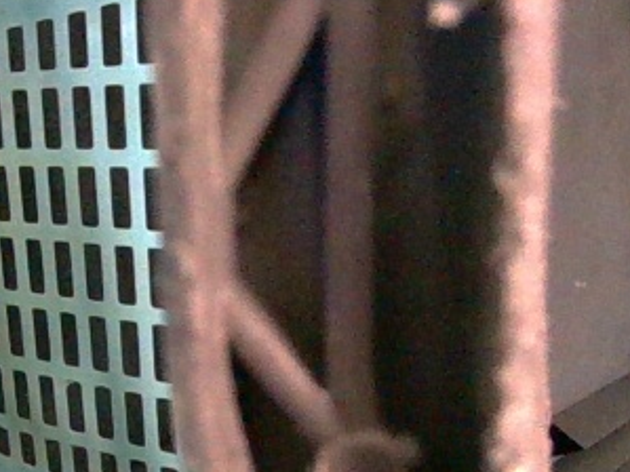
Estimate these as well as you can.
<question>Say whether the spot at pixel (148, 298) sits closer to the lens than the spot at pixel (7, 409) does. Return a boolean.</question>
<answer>true</answer>
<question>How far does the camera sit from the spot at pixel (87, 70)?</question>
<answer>28.3 cm</answer>
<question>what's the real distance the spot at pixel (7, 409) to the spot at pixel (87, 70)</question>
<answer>14.2 cm</answer>
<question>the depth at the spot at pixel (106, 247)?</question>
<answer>29.0 cm</answer>
